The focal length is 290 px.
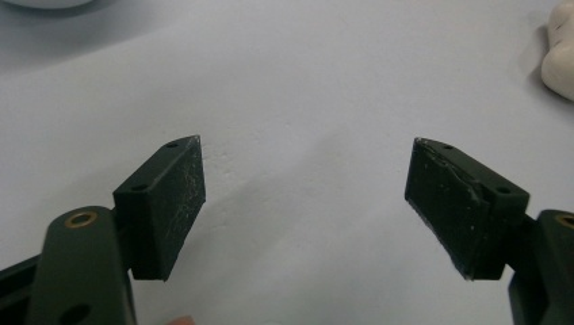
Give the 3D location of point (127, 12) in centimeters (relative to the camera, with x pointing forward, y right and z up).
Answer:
(16.6, -9.1, 8.6)

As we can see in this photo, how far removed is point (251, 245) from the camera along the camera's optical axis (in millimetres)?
126

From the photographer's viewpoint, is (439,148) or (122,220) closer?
(122,220)

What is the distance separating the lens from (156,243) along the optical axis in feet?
0.246

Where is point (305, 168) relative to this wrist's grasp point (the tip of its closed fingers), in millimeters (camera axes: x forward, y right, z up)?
(37, 4, -8)

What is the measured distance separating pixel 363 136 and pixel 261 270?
0.087 m

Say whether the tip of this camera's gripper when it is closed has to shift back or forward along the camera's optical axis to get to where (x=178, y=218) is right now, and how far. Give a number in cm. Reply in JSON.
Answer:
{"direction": "back", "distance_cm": 2.2}

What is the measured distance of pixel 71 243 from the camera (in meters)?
0.063

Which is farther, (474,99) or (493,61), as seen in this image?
(493,61)

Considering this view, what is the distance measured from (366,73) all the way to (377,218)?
0.295ft

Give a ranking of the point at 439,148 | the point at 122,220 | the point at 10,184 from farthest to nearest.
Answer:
the point at 10,184 > the point at 439,148 > the point at 122,220

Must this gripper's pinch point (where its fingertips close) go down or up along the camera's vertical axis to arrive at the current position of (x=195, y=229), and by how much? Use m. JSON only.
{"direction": "down", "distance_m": 0.033}

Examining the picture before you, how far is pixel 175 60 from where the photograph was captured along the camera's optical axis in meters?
0.159

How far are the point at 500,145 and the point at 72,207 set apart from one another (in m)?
0.226

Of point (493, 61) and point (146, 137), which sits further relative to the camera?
point (493, 61)

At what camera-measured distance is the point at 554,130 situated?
189 mm

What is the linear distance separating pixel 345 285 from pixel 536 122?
6.72 inches

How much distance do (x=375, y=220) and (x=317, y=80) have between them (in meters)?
0.084

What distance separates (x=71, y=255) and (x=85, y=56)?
131 mm

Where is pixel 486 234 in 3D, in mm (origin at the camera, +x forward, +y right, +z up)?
(74, 50, -18)

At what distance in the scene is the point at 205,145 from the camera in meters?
0.142

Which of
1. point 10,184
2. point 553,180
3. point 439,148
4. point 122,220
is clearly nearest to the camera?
point 122,220

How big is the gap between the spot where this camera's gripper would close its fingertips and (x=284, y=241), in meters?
0.045

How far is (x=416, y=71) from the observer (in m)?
0.188

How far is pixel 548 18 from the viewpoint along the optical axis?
0.227 m

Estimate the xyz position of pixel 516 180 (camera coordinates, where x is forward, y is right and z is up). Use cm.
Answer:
(16.6, 13.0, -1.0)

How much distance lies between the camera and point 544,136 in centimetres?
18.6
